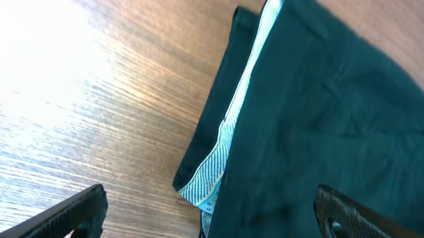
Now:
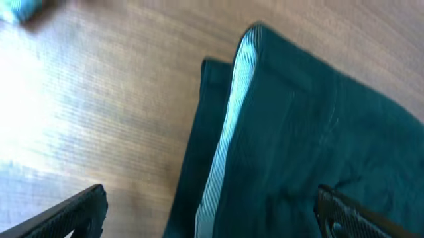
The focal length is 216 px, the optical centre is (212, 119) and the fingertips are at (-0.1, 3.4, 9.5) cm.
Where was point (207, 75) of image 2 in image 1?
[238, 18]
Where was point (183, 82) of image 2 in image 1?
[216, 29]
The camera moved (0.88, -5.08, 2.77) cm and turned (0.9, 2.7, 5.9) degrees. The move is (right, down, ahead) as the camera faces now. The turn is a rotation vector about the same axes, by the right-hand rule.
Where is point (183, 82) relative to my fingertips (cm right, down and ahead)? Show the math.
Same point in image 1: (216, 29)
Lens distortion: small
Corrected for the turn = (216, 29) rotated by (-0.9, -2.7, -5.9) degrees = (197, 33)
Parallax in y = 33 - 82 = -49 px
Pixels from centre = 33 - 119 = -86 px
Depth = (focal length × move down - pixels from centre × move ahead) / parallax = (216 × (-5.08) - (-86) × 2.77) / (-49) = (-1097.28 - (-238.22)) / (-49) = -859.06 / (-49) = 17.5 cm
Right of the camera = (x - centre x) × depth / focal length = (183 - 212) × 17.5 / 216 = -2.3 cm
Down from the camera = (y - centre y) × depth / focal length = (82 - 119) × 17.5 / 216 = -3.0 cm
From the fingertips = (right, down, depth) - fingertips = (-2.3, -3.0, 17.5) - (-0.1, 3.4, 9.5) = (-2.2, -6.4, 8.0) cm
Between the fingers? no
